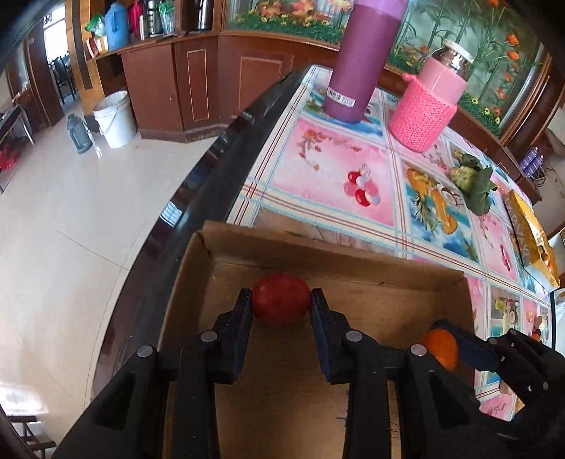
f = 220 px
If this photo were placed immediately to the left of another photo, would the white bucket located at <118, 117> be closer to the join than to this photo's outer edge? No
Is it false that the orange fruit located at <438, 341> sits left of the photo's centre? Yes
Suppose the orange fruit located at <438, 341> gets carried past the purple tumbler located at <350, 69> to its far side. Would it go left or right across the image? Left
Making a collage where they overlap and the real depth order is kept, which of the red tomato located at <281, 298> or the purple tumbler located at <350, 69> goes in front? The red tomato
